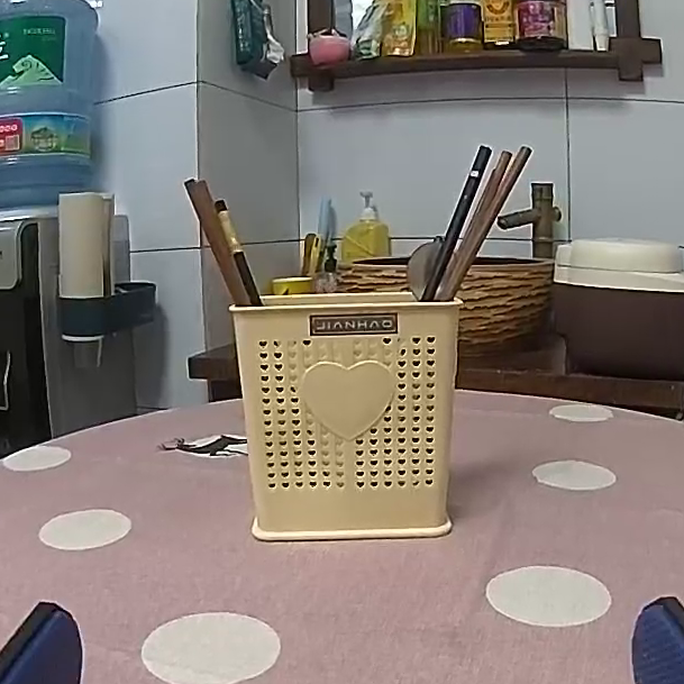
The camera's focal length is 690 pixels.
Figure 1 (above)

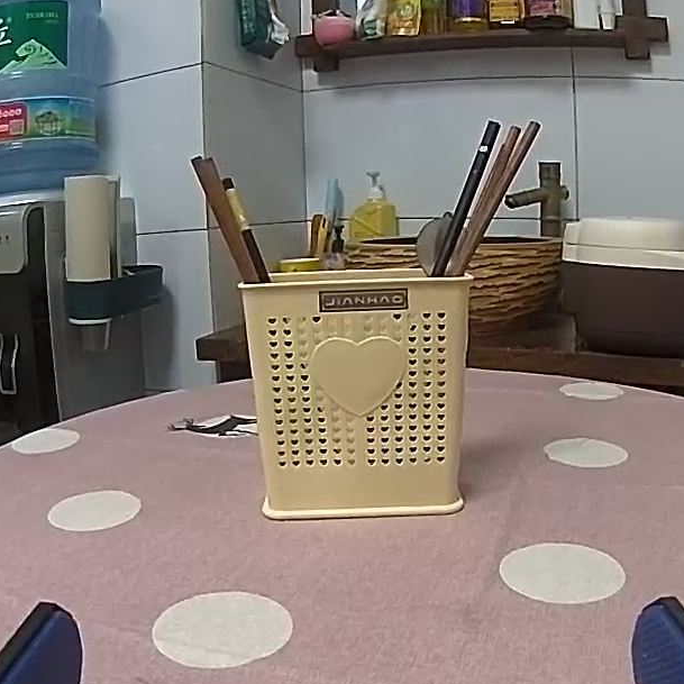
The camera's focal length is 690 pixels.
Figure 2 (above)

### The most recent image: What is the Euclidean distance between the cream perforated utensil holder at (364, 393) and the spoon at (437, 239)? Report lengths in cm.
11.4

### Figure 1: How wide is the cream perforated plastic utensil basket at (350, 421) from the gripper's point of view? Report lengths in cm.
13.0

